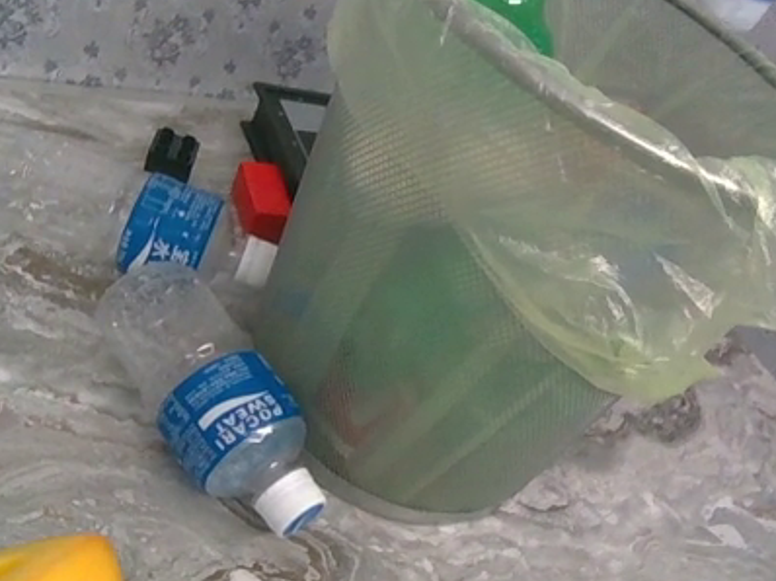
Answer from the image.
**Question:** Which side of centre, left or right, is the only one the part of the bin seen at x=529, y=236 is present in?
**Answer:** right

**Question:** For a grab at the centre of this view, which way should the robot correct to get the bottle seen at x=231, y=424, left or right?
**Answer:** left

